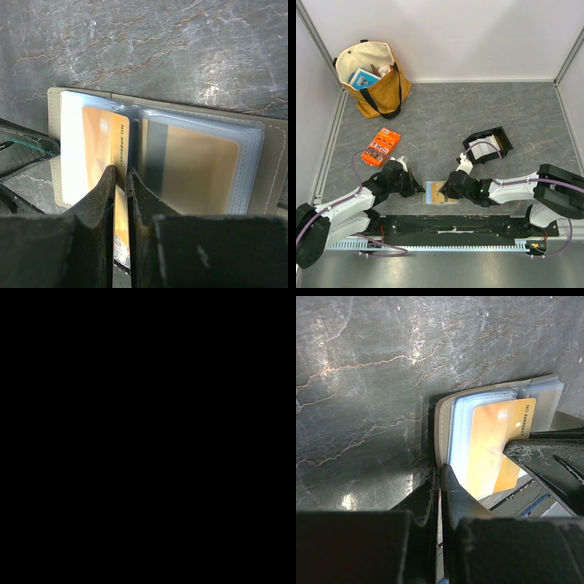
Taken left-right from the claw, the smooth tan card at column 98, row 144 is located 0.6 in to the left.
The remaining forward travel before the fingers are even with the smooth tan card at column 98, row 144 is 0.8 in.
